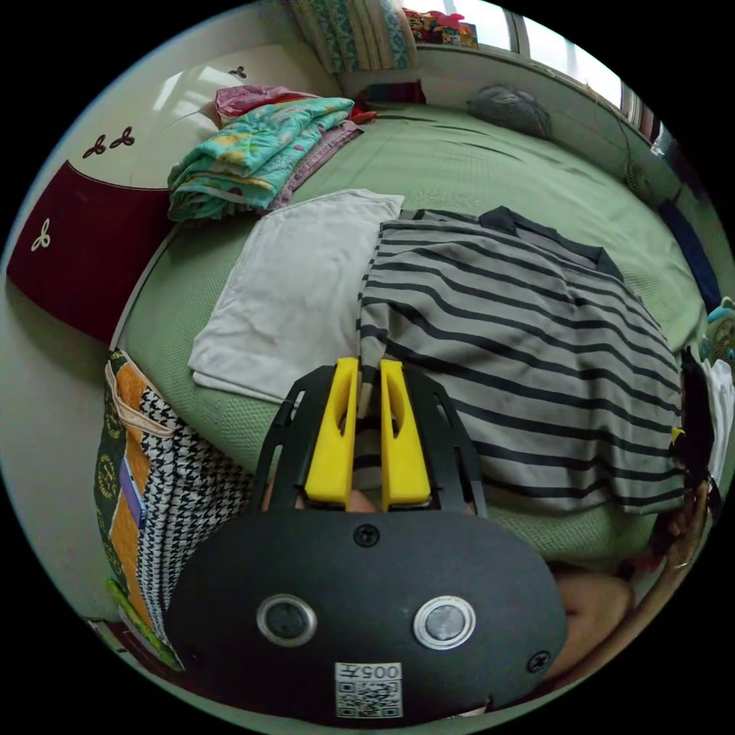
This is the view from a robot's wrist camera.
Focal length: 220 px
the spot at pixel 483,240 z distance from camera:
0.25 meters
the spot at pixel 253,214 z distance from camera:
0.40 meters
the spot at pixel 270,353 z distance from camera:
0.30 meters
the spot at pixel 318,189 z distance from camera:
0.40 meters
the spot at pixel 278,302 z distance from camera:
0.31 meters
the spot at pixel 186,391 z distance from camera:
0.30 meters
